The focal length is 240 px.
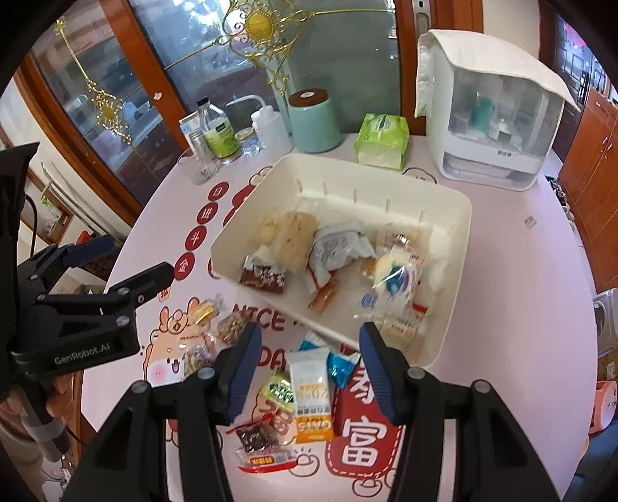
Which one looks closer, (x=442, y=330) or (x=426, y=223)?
(x=442, y=330)

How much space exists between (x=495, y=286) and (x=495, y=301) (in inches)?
0.95

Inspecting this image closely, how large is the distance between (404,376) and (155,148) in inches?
71.57

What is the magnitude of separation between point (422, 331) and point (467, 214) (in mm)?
170

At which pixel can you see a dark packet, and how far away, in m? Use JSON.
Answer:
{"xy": [255, 438], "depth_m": 0.244}

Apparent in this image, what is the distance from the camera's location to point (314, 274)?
1.060ft

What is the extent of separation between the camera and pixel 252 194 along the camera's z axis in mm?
351

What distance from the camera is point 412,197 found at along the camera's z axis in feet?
1.08

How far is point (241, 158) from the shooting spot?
0.57 metres

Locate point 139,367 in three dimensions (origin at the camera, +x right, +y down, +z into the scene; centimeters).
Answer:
(-33.4, 19.9, 34.2)

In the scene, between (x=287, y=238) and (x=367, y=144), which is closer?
(x=287, y=238)

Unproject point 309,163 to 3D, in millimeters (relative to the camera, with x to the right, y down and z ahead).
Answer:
(0, -177, 382)

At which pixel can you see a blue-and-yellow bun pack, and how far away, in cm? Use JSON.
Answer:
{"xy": [396, 276], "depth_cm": 25.2}

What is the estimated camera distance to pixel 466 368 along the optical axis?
246 millimetres

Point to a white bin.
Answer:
(460, 247)

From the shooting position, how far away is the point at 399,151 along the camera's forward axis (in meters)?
0.40

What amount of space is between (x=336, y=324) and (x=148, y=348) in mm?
361

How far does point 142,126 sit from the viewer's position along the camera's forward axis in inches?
43.29

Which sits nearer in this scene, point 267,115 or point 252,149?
point 267,115

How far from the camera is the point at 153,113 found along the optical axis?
1154mm
